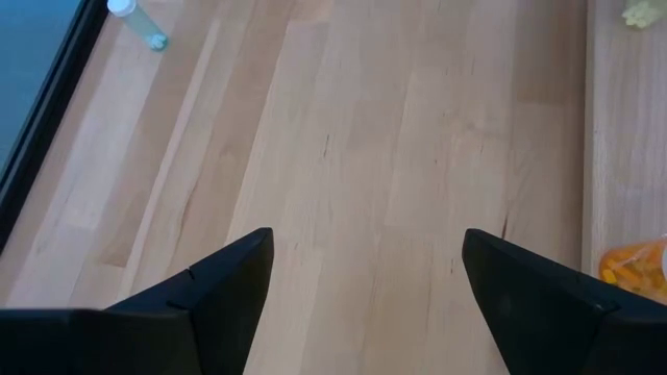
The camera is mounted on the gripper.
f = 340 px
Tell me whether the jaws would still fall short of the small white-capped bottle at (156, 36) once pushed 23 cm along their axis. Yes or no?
yes

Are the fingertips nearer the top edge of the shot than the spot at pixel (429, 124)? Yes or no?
No.

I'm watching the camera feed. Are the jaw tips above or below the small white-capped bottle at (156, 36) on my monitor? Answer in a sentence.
The jaw tips appear below the small white-capped bottle at (156, 36) in the photo.

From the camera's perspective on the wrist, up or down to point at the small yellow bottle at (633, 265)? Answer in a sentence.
For the fingers to point right at the small yellow bottle at (633, 265), the wrist-cam view says move down.

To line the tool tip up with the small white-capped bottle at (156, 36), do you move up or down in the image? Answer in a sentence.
Seen from the hand camera, aiming at the small white-capped bottle at (156, 36) calls for a shift up.

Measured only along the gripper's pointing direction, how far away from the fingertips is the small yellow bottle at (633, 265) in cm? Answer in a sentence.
In the pointing direction, the distance still to close between the jaws and the small yellow bottle at (633, 265) is 8.7 cm.

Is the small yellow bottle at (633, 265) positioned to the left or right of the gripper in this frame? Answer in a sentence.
To center on the small yellow bottle at (633, 265), the arm must translate right.

